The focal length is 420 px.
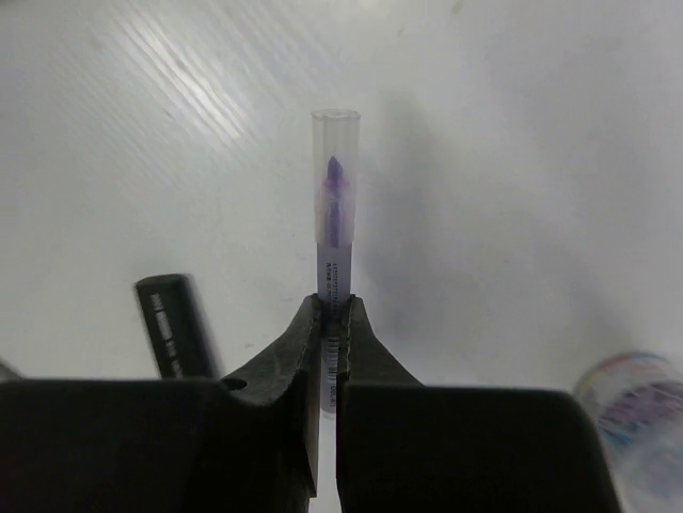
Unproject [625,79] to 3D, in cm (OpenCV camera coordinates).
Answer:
(11.2, -7.1, 16.9)

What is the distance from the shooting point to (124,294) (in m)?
0.20

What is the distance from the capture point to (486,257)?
0.20m

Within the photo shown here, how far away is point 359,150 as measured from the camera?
179 millimetres

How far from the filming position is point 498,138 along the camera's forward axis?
17.8 centimetres

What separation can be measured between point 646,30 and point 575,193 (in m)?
0.07

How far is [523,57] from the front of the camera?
6.52 inches

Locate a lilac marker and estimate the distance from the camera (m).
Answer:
(334, 214), 0.120 m

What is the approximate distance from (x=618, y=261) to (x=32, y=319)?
0.954ft

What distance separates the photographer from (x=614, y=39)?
0.16 metres

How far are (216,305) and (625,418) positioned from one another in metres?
0.20

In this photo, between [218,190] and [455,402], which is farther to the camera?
[218,190]

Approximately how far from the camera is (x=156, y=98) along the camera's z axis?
0.17 metres

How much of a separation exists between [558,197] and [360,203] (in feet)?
0.29

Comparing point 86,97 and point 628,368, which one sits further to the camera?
point 628,368

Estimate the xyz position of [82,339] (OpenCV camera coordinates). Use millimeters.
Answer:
(-138, 44, 214)

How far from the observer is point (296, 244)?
195mm

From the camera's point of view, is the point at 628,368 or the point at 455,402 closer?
the point at 455,402
